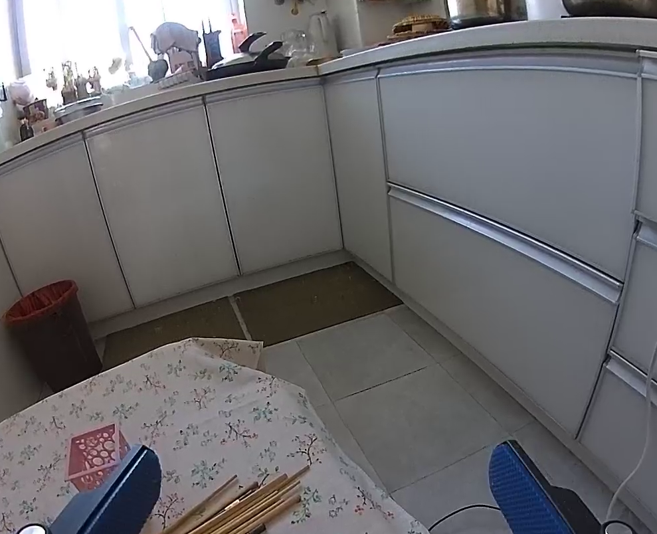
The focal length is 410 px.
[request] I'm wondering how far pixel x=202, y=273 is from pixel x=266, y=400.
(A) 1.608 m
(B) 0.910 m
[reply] (B)
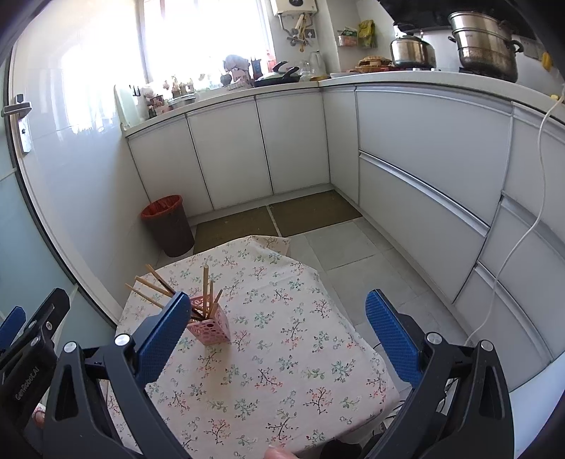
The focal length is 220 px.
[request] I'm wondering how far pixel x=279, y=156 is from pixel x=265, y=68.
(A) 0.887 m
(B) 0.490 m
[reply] (A)
